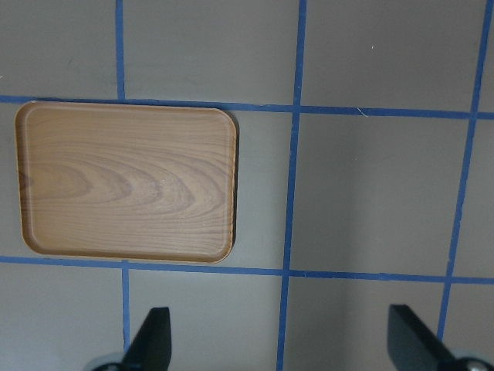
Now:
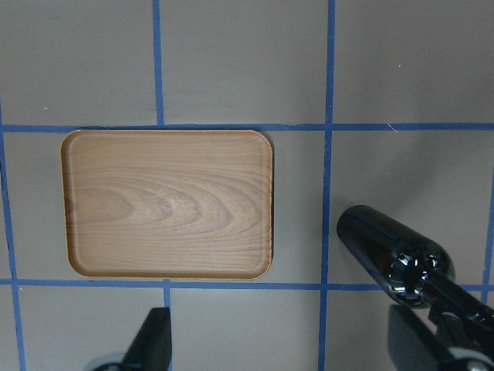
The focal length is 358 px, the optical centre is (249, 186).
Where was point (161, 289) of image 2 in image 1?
[119, 270]
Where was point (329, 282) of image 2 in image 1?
[291, 268]
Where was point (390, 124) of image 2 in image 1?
[360, 109]
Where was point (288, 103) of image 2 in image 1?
[255, 82]
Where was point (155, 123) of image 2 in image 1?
[116, 97]
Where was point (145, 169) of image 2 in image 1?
[104, 145]
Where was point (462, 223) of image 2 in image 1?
[429, 214]
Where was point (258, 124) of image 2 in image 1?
[224, 103]
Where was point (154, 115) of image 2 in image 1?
[115, 88]
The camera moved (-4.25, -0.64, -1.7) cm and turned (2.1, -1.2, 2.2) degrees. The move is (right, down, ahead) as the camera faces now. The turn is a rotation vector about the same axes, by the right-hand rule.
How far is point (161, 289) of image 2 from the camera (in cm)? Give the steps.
Match in image 1: (119, 270)
Lens distortion: small
Corrected for the turn = (119, 270) rotated by (-2.1, 1.2, -2.2) degrees = (130, 288)
Parallax in x = 130 - 161 = -31 px
Pixels from centre = 130 - 249 = -119 px
Depth = (focal length * move right - pixels from centre * move ahead) / parallax = (358 * (-4.25) - (-119) * (-1.7)) / (-31) = (-1521.5 - 202.3) / (-31) = -1723.8 / (-31) = 55.6 cm
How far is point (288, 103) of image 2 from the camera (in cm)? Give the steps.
Match in image 1: (255, 82)
Lens distortion: small
Corrected for the turn = (255, 82) rotated by (-2.1, 1.2, -2.2) degrees = (259, 96)
Parallax in x = 259 - 288 = -29 px
Pixels from centre = 259 - 249 = 10 px
Depth = (focal length * move right - pixels from centre * move ahead) / parallax = (358 * (-4.25) - 10 * (-1.7)) / (-29) = (-1521.5 - (-17)) / (-29) = -1504.5 / (-29) = 51.9 cm
